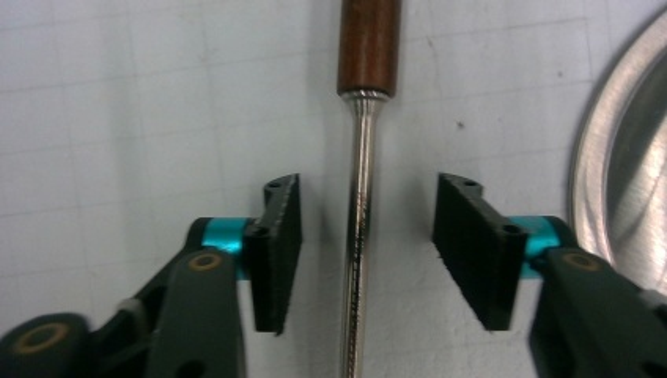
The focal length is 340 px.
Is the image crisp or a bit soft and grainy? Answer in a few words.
A bit soft and grainy
From this vantage point, how far off is the brown wooden handle at [367, 48], in inches? Tell me briefly.
3.6 inches, roughly.
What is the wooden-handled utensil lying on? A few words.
A pale surface with grid lines
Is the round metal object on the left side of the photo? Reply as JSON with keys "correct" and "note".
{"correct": false, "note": "The round metal object is on the right side."}
